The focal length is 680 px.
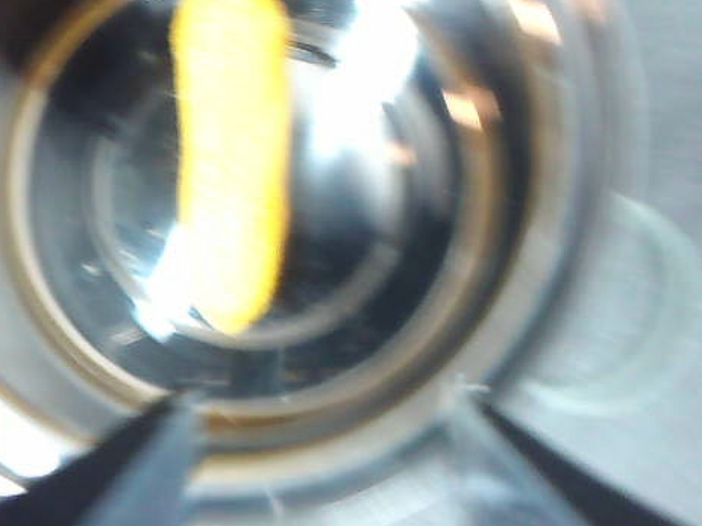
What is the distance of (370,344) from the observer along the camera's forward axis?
0.28 metres

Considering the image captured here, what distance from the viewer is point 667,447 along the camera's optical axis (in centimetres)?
34.2

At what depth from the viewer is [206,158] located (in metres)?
0.26

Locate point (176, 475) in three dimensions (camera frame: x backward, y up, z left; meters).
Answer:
(-0.095, -0.030, 0.024)

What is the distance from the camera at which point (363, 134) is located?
0.29m

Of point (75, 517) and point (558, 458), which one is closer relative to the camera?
point (75, 517)

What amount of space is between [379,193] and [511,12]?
0.09 meters

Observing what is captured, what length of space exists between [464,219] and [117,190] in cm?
14.5

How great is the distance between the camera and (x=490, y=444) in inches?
3.68

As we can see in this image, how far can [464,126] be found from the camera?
0.27m

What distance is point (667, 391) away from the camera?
0.34m

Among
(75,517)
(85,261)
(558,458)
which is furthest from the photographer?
(85,261)

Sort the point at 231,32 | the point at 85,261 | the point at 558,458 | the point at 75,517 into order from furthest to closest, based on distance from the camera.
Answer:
the point at 85,261 > the point at 231,32 > the point at 558,458 > the point at 75,517

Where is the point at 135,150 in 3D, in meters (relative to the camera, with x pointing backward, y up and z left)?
(-0.285, 0.047, 0.090)

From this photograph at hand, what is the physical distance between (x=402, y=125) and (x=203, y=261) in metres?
0.10

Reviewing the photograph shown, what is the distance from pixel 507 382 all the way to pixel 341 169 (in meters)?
0.11

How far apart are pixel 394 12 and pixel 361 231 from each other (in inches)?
3.43

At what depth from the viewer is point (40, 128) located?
27.1 centimetres

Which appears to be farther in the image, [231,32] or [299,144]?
[299,144]

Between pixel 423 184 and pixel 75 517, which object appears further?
pixel 423 184

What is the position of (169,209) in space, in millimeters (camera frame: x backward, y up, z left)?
(-286, 22, 76)

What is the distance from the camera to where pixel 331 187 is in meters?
0.29

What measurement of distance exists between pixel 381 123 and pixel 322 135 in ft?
0.08
